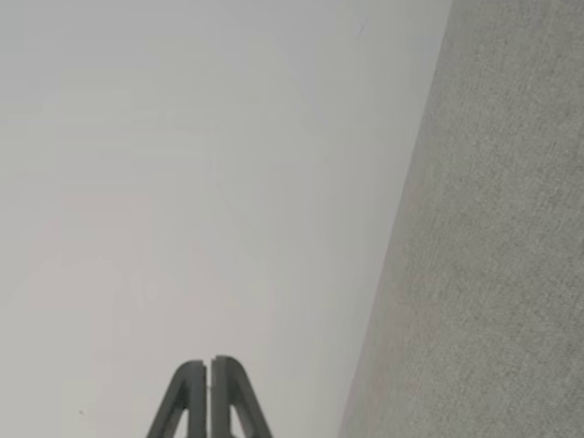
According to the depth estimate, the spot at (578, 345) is 20 cm from the camera.
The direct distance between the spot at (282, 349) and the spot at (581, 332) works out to 45 cm.
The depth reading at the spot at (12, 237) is 52 cm.
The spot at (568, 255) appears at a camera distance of 21 cm.
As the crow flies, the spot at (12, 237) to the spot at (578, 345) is 50 cm.
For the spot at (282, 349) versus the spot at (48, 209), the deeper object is the spot at (282, 349).
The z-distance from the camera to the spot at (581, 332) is 20 cm.
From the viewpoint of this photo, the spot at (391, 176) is 60 cm away.
